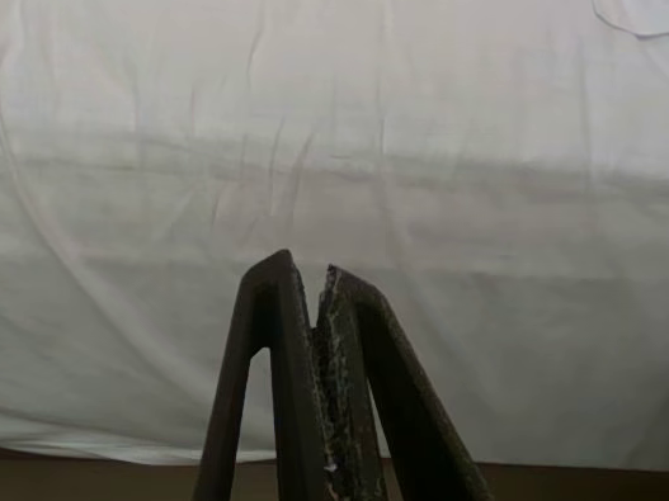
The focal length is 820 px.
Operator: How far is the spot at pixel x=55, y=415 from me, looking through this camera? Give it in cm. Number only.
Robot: 45.6
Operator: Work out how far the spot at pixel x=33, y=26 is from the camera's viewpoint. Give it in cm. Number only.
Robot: 38.6
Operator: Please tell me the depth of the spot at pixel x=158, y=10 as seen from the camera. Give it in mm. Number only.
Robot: 394
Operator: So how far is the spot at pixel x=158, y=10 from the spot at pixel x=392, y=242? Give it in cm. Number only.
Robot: 15.7
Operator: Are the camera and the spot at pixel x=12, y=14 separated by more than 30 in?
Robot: no
